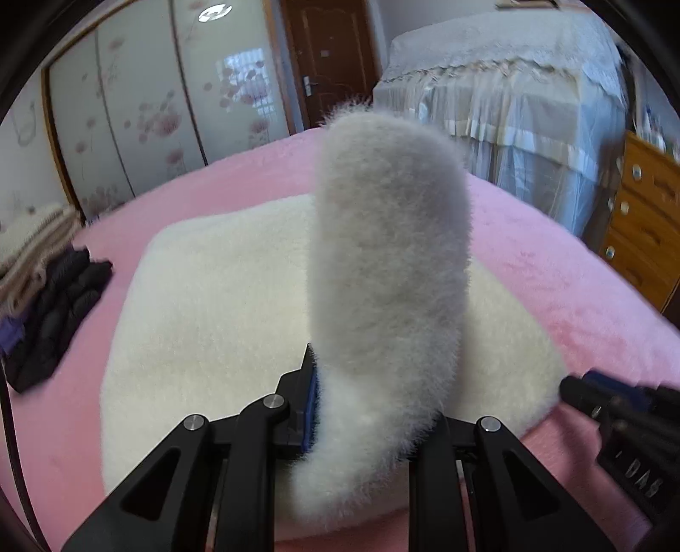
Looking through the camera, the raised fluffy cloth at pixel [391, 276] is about 7 cm away.
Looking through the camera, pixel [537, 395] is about 12 cm away.
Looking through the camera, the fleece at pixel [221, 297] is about 15 cm away.
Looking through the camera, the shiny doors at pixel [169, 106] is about 129 cm away.
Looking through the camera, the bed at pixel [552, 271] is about 21 cm away.
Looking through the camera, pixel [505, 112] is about 63 cm away.
